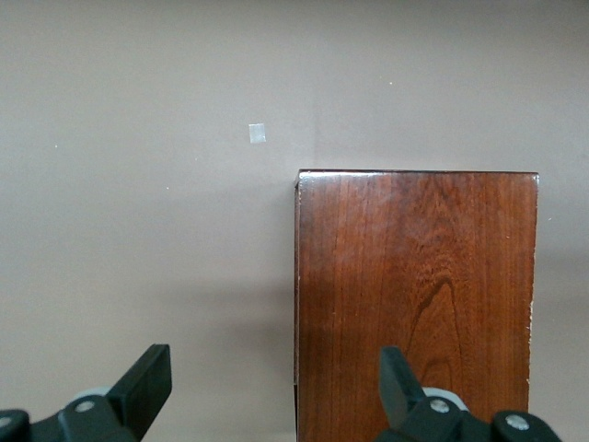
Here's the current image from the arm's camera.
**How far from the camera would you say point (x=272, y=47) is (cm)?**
Approximately 54.5 cm.

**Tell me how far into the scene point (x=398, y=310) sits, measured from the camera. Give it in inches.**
Approximately 14.6 in.

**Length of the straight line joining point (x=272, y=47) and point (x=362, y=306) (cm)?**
Approximately 41.1 cm.

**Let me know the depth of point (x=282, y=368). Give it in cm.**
Approximately 57.6 cm.

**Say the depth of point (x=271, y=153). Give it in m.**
Approximately 0.556 m.

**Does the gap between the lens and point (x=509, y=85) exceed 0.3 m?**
Yes.

